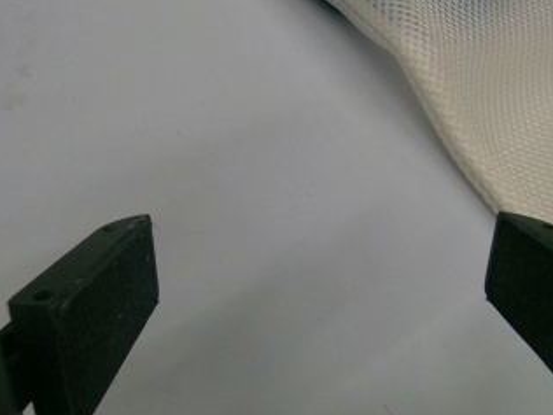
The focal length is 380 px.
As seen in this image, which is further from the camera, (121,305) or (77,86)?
(77,86)

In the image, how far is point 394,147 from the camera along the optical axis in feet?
0.58

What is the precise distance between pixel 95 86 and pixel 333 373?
0.569ft

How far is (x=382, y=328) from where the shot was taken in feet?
0.44

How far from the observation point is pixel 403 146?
0.18 m

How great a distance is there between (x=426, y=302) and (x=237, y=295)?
0.228 feet

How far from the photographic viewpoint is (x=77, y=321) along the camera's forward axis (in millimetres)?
64

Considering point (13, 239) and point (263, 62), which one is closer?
point (13, 239)

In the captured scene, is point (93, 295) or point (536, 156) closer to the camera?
point (93, 295)

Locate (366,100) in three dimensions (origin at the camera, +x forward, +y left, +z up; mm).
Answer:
(194, -46, 55)

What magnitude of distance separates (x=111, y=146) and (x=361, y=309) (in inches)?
5.05

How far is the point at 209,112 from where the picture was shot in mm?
185

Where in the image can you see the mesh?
[524,104]

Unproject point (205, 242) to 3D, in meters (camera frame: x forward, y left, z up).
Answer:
(0.148, 0.027, -0.014)

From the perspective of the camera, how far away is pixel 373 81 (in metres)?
0.20

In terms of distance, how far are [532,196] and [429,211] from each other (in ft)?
0.16

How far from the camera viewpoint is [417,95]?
18.1cm

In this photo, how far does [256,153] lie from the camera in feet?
0.57
